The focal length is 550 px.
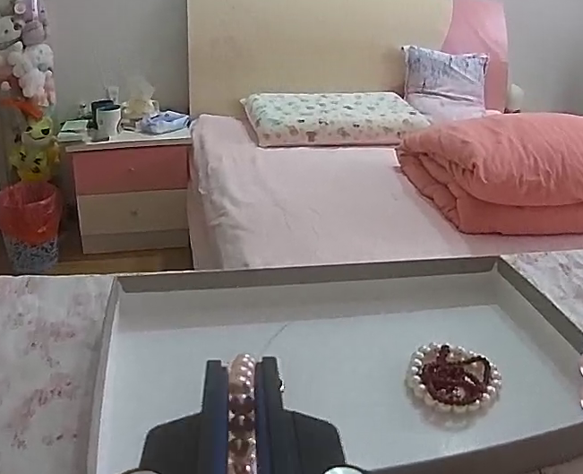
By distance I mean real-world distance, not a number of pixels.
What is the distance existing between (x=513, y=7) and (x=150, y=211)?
79.20 inches

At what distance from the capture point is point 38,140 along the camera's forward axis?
1968 mm

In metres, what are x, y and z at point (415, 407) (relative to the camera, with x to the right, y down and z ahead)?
(0.080, 0.108, 0.335)

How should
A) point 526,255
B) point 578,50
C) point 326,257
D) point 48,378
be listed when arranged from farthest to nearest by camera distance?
point 578,50 > point 326,257 > point 526,255 > point 48,378

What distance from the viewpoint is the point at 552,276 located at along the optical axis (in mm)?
511

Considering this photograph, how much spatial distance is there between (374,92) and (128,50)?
105.7 cm

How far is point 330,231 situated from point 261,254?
0.20 metres

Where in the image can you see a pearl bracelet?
(241, 465)

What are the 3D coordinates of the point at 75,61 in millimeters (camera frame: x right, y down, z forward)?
(-896, -745, 2107)

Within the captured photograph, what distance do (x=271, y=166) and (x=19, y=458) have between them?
1.51 meters

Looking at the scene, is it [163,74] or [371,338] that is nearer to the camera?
[371,338]

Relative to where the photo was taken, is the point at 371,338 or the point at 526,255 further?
the point at 526,255

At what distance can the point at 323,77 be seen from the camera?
7.551 feet

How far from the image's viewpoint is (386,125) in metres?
1.97

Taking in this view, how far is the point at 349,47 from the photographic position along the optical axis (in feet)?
7.47

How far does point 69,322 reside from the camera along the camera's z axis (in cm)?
40.4

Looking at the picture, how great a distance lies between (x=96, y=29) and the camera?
2076 millimetres

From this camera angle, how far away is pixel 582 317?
0.44 m

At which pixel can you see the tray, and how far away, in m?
[557,317], 0.388 m
